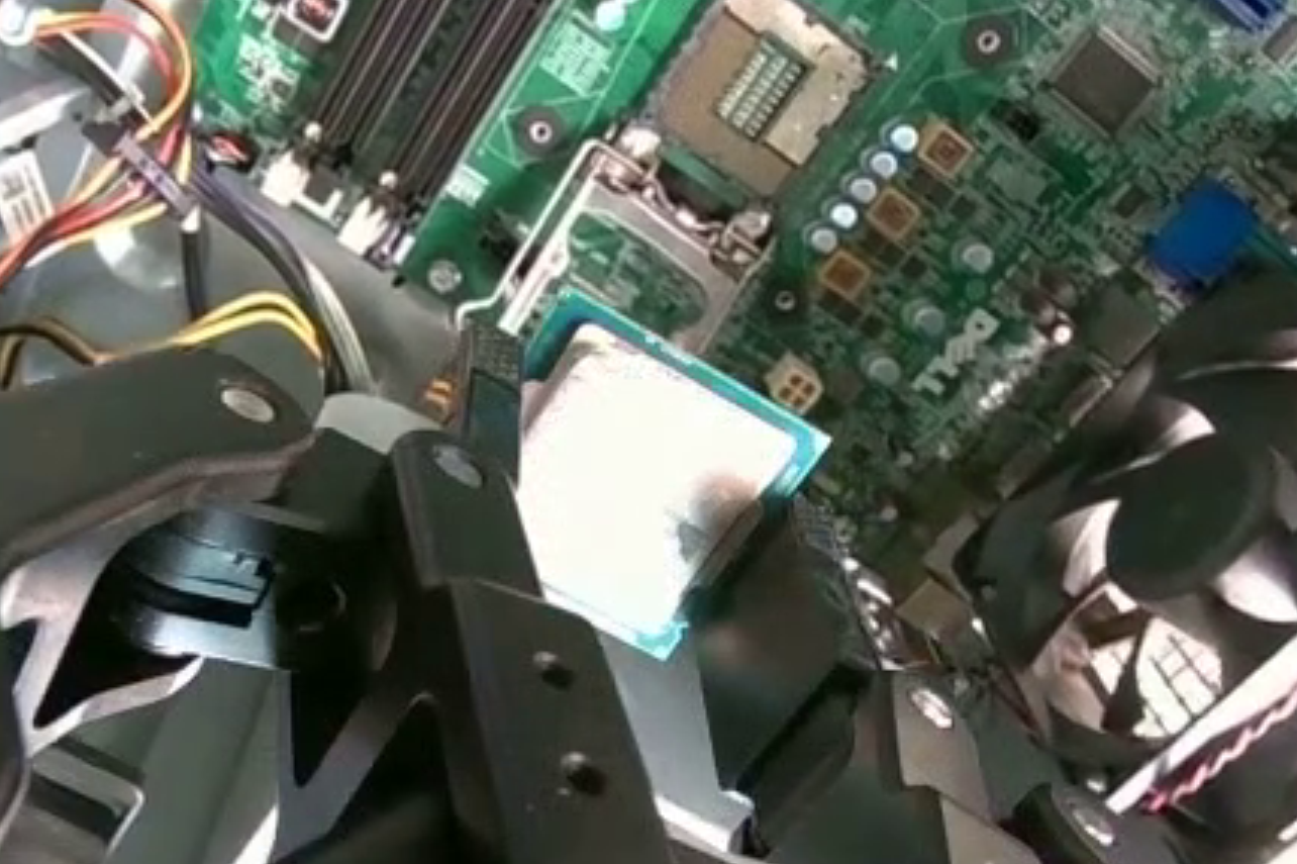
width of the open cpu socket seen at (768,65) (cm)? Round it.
Something like 4 centimeters.

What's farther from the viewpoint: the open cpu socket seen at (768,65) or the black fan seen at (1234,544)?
The more distant is the open cpu socket.

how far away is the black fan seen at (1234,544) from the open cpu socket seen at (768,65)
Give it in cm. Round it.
~15 centimeters

